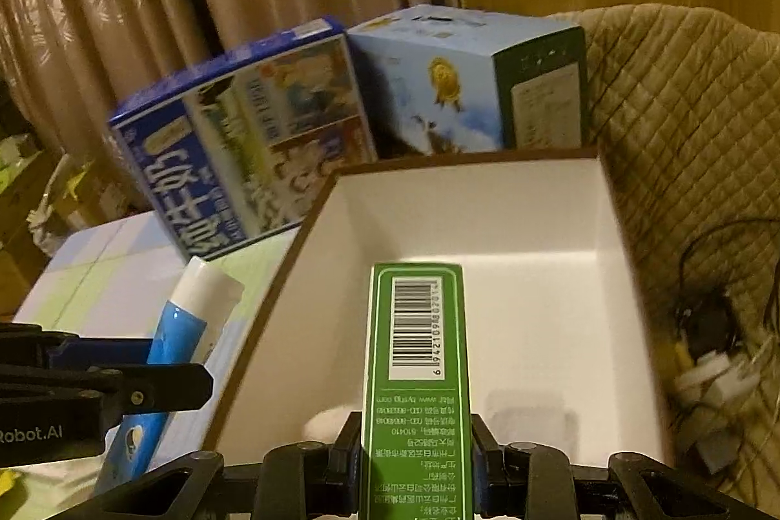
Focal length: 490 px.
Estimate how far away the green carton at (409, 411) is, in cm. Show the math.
Real span ≈ 2.6 cm
Endpoints: (363, 411), (470, 411)
Span in pixels = 470 - 363 = 107 px
Depth = focal length × real span / span in pixels = 490 × 2.6 / 107 = 11.9 cm
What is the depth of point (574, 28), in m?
0.38
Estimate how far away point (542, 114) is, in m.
0.42
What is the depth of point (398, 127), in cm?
55.5
